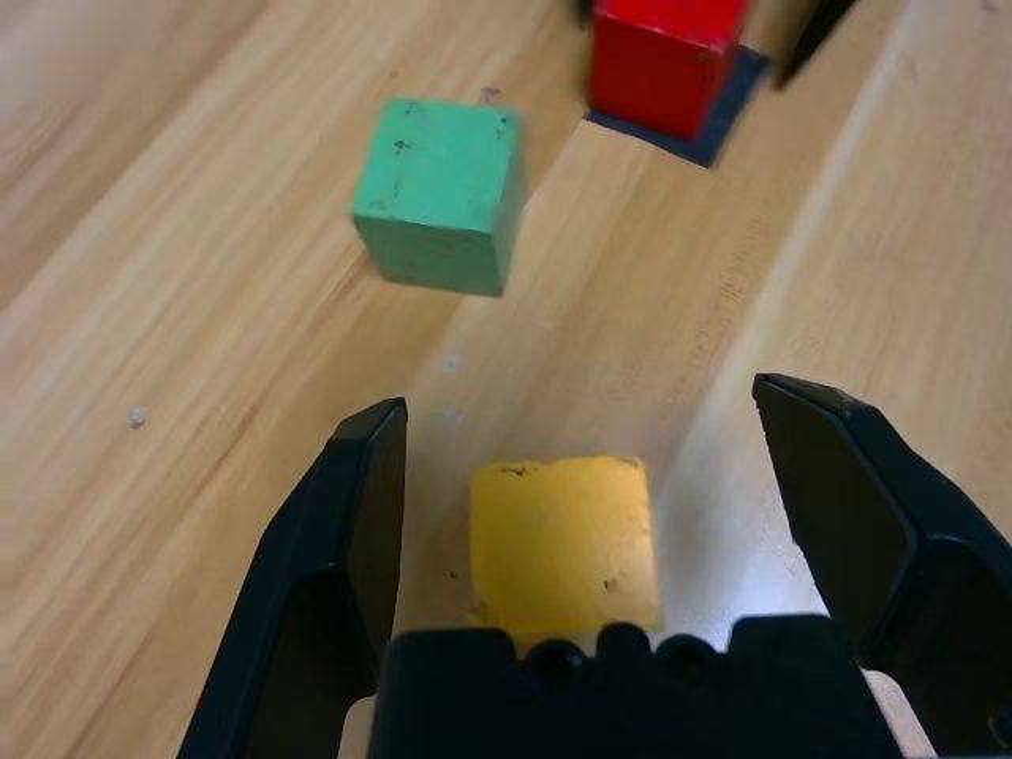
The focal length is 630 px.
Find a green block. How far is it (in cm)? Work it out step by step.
Location: (440, 193)
Edge pixels: (426, 284), (454, 105)
Apparent span = sqrt((454 - 426)^2 + (284 - 105)^2) = 181 px
Real span: about 5.1 cm
Depth = focal length * real span / apparent span = 630 * 5.1 / 181 = 17.8 cm
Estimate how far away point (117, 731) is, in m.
0.162
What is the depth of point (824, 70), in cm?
21.8
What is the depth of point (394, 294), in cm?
19.6
